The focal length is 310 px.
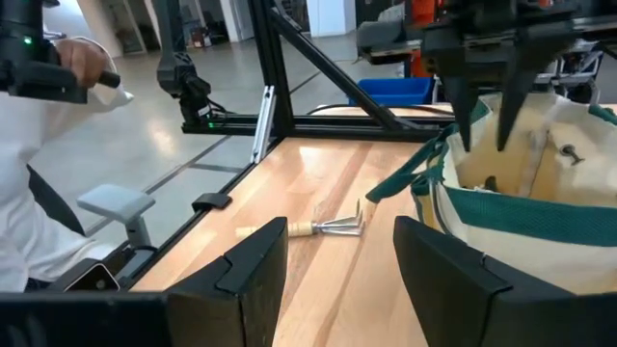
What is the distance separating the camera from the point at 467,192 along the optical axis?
0.186m

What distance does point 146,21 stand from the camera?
4980 mm

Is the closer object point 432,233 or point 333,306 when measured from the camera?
point 432,233

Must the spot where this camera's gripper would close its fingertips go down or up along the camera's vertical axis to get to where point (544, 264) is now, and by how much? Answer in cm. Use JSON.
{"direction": "down", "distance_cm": 3.0}

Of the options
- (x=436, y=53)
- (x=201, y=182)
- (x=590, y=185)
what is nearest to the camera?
(x=436, y=53)

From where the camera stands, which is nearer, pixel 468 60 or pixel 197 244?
pixel 468 60

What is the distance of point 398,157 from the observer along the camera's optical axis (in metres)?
0.510

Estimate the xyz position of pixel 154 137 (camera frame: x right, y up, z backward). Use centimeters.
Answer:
(-162.4, 39.7, -325.2)

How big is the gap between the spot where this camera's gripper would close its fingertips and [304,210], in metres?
0.319

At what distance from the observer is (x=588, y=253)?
15.4 cm

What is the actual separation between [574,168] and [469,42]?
16.0 cm

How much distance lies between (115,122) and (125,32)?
2.026 meters

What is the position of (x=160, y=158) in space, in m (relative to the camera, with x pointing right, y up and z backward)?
(-1.332, 0.149, -2.774)

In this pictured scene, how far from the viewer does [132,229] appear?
29.21 inches

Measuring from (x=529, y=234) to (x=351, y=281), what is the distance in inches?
7.13

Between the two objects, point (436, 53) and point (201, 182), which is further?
point (201, 182)

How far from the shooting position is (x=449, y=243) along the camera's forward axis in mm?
81

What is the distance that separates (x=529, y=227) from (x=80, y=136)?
4.489m

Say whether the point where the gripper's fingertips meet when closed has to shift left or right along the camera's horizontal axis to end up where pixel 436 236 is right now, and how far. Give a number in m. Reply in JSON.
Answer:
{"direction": "right", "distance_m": 0.024}

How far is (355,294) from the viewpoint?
0.299m

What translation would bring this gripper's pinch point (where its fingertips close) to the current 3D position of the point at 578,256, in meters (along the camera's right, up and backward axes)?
(0.126, -0.023, -0.047)

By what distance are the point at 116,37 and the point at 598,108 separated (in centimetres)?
611.7

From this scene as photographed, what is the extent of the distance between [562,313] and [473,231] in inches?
6.34

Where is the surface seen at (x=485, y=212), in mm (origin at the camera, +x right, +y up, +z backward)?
(101, -22, -179)

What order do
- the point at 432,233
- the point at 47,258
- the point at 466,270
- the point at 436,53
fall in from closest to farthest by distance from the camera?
the point at 466,270 → the point at 432,233 → the point at 436,53 → the point at 47,258

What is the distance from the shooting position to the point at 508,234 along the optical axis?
0.570 feet

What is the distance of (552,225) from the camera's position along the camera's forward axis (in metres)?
0.157
